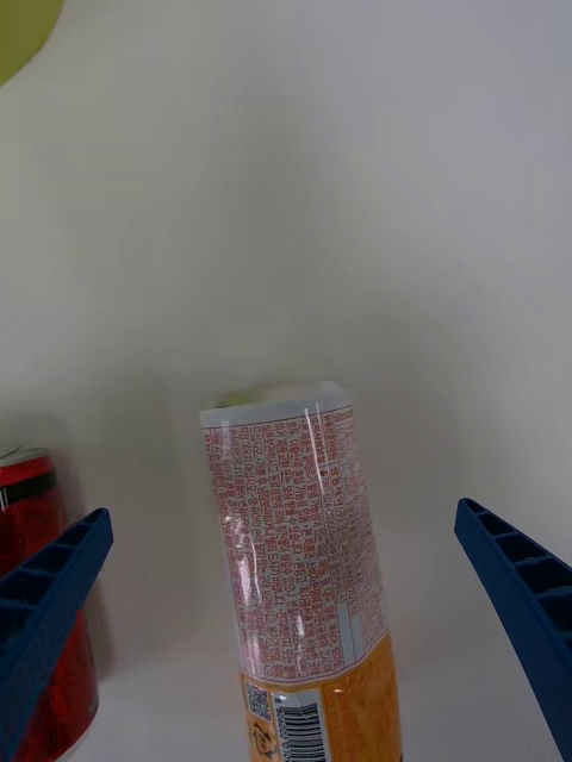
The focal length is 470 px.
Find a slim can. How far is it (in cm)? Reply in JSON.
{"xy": [304, 560], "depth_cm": 13.6}
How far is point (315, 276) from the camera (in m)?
0.188
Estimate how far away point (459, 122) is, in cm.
18.4
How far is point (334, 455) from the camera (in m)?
0.141
